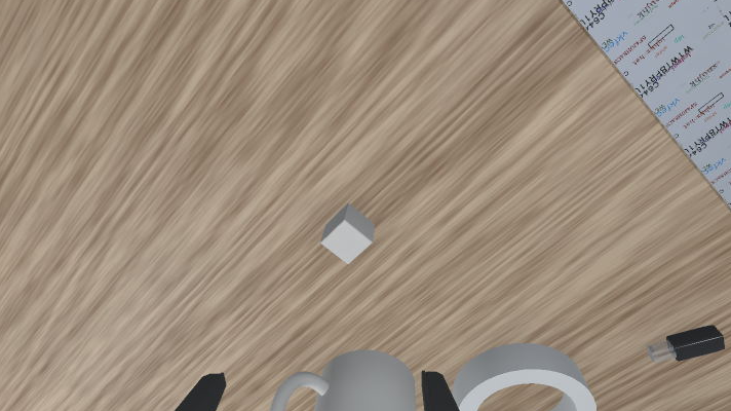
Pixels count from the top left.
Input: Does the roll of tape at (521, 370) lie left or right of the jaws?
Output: right
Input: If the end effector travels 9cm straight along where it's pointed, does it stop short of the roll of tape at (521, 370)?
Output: yes
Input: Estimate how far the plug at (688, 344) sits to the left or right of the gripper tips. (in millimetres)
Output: right: 232mm
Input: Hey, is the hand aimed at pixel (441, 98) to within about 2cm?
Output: no
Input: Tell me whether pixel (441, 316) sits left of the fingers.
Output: no
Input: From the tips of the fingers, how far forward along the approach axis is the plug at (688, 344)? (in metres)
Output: 0.153m
